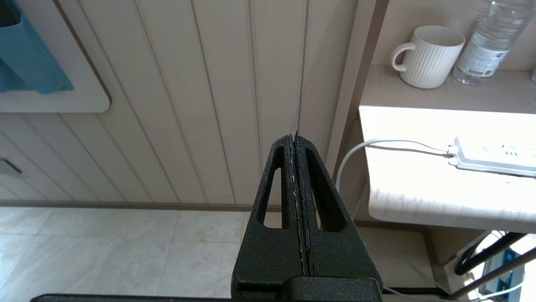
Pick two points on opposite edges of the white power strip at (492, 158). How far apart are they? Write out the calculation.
Real size ≈ 5.4 cm
Opposite edges: (491, 171), (494, 138)
Size in pixels = √((494 - 491)² + (171 - 138)²) = 33 px
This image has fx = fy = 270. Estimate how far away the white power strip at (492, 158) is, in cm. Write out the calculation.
Depth = focal length · real size / size in pixels = 270 · 5.4 / 33 = 44.2 cm
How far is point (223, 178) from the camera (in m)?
1.018
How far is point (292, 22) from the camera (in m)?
0.588
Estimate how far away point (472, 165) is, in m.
0.423
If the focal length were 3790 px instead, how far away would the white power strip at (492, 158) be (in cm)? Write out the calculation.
Depth = focal length · real size / size in pixels = 3790 · 5.4 / 33 = 620.2 cm
